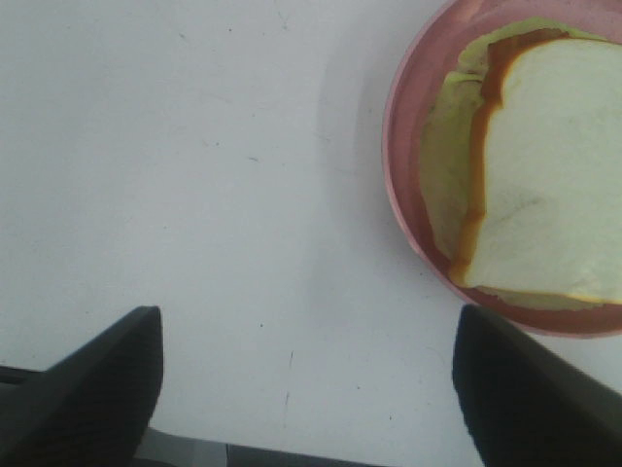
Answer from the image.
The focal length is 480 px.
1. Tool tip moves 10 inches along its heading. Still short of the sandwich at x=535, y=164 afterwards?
Nope.
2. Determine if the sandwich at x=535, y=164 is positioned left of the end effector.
Nope.
